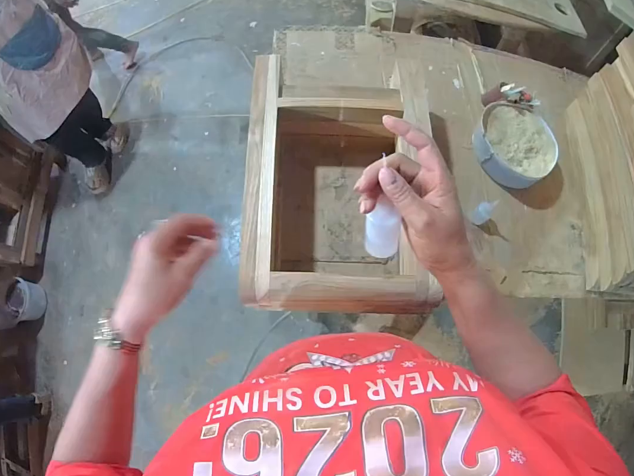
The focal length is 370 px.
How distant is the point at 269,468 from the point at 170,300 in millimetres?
186

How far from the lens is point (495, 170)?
0.660 meters

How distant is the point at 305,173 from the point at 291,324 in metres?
0.774

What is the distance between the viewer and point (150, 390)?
1274mm

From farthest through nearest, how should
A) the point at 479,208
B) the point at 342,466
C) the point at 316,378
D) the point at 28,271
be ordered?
the point at 28,271
the point at 479,208
the point at 316,378
the point at 342,466

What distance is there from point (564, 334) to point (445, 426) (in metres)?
1.405

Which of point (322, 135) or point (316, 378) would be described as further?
point (322, 135)

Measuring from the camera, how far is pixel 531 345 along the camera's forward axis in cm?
31.7

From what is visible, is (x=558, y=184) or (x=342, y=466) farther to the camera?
(x=558, y=184)

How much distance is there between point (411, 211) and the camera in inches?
11.94

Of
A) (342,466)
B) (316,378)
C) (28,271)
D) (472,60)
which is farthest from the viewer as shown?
(28,271)

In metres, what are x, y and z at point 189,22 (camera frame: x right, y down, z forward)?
(-0.689, -1.270, 1.745)

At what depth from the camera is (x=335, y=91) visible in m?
0.616

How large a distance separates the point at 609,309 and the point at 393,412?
1.461m

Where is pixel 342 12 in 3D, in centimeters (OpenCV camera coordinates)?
(16.8, -128.7, 178.9)

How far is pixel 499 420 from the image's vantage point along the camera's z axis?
8.46 inches

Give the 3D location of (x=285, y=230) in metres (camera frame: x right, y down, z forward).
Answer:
(-0.057, -0.014, 0.671)

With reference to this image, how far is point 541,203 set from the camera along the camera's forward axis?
2.289ft

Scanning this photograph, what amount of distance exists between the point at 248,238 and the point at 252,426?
336 millimetres

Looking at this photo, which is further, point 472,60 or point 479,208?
point 472,60

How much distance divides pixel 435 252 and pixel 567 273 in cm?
57.1

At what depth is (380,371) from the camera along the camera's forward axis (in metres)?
0.279

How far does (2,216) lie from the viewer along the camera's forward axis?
1172mm
